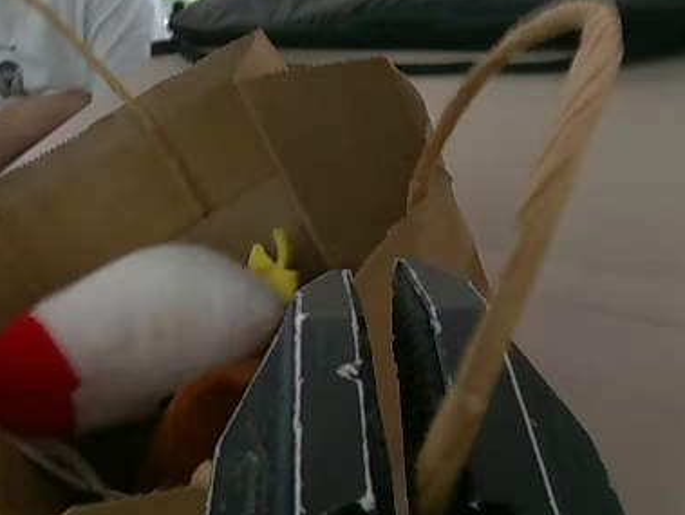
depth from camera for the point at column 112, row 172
Its depth is about 31.6 centimetres.
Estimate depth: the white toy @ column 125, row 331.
It's about 28.0 centimetres away.
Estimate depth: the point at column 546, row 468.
Approximately 6.2 centimetres.
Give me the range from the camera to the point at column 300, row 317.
About 7.8 centimetres from the camera.
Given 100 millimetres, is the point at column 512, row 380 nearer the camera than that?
Yes
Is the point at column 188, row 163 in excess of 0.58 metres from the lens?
No
